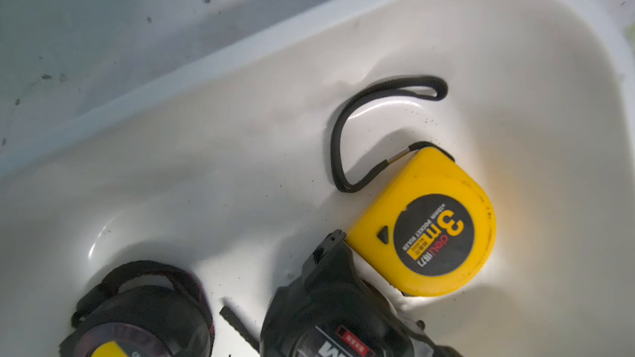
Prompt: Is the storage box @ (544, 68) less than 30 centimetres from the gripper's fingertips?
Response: Yes.

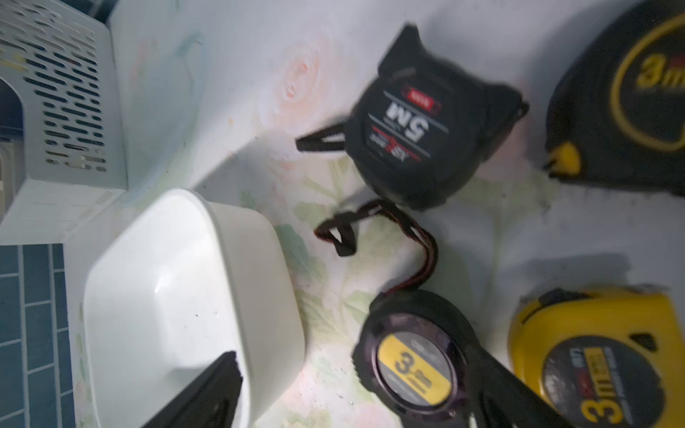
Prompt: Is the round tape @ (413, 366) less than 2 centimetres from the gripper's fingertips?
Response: No.

